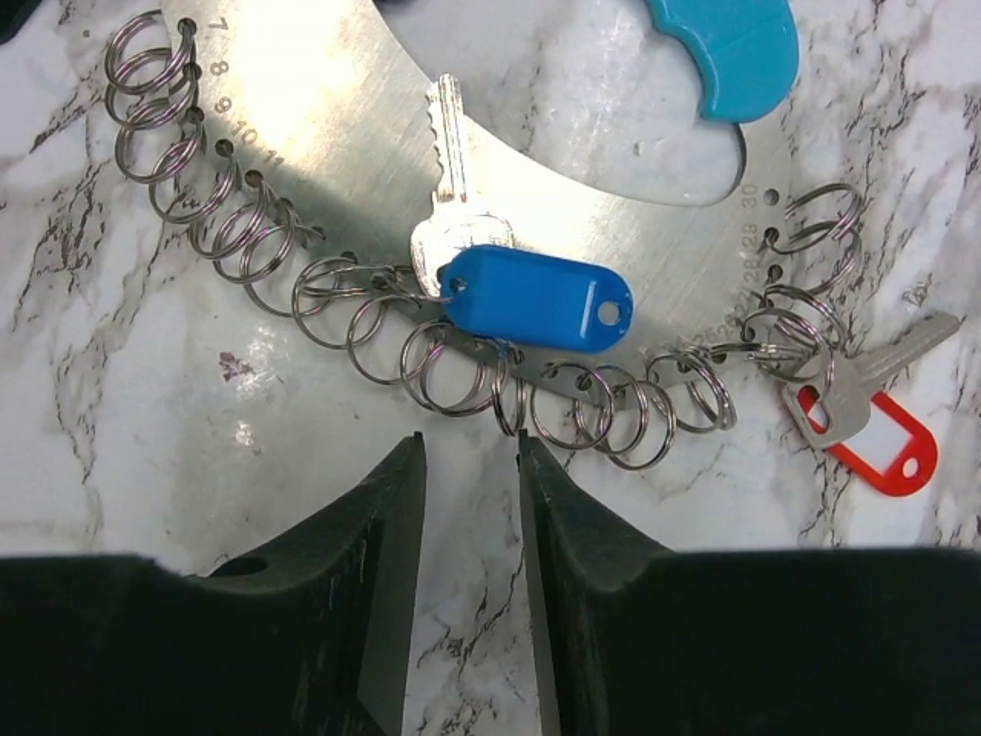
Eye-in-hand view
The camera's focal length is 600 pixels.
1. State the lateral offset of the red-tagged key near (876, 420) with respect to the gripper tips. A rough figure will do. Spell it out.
right: eleven centimetres
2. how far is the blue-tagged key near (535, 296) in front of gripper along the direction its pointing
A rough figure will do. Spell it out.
three centimetres
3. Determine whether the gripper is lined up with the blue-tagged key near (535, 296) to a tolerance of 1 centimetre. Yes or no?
no
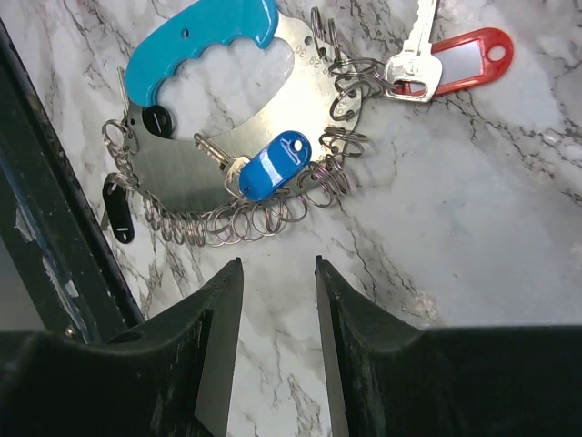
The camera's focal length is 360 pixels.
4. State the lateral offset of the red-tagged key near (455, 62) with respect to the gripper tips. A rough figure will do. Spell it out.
right: eight centimetres
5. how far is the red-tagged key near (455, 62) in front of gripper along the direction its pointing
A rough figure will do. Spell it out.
seven centimetres
